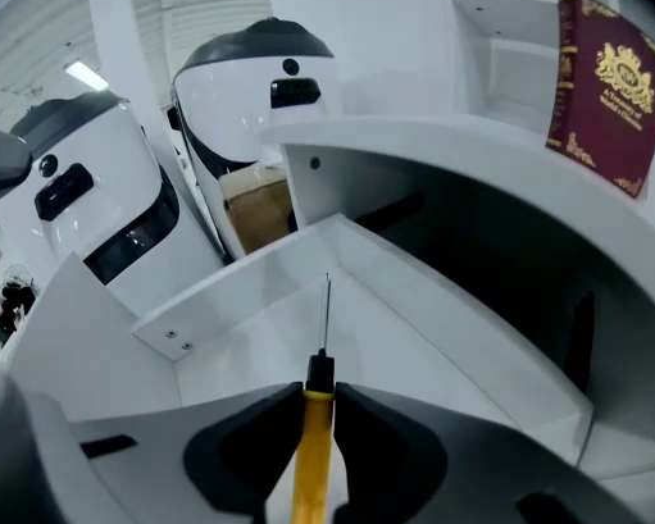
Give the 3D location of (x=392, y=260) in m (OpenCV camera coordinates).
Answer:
(0.068, -0.002, 0.198)

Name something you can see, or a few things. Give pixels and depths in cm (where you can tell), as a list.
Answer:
- open white drawer [278,320]: 23.7 cm
- screwdriver [313,466]

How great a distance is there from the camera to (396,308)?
8.70 inches

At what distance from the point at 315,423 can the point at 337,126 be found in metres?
0.174

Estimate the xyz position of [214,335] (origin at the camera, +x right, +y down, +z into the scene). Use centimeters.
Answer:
(-15.2, 9.6, 22.5)

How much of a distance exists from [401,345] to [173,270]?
68.7cm

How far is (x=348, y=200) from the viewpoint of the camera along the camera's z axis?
0.294 meters

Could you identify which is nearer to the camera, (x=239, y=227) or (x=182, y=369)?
(x=182, y=369)

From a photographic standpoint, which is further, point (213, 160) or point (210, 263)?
point (210, 263)

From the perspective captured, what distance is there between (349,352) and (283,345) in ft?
0.253

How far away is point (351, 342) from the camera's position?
204mm

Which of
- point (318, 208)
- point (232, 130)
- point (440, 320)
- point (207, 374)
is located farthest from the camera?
point (232, 130)

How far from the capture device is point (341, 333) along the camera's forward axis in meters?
0.213

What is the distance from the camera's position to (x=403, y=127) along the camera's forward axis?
3.01 inches

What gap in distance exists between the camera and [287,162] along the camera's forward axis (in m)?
0.215

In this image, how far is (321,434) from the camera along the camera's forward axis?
0.085 metres

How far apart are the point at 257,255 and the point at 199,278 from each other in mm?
567

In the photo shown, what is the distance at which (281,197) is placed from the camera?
346 mm
